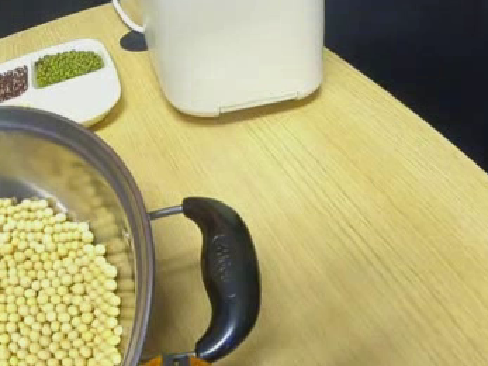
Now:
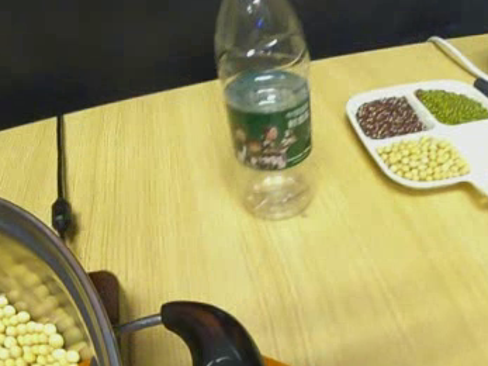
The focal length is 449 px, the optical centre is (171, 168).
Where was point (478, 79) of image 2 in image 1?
[130, 31]
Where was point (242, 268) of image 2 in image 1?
out of view
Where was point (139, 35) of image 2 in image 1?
out of view
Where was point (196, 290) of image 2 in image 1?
out of view
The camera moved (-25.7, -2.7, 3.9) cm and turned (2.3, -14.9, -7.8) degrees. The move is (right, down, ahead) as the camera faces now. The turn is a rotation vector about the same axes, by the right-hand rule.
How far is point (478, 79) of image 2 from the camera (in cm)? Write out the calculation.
Match in image 1: (130, 31)
Lens distortion: too large to triangulate
Depth by eye ≈ 42.5 cm
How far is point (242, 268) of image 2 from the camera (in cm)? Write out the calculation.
Match in image 1: out of view, so can't triangulate
Depth by eye ≈ 31.2 cm
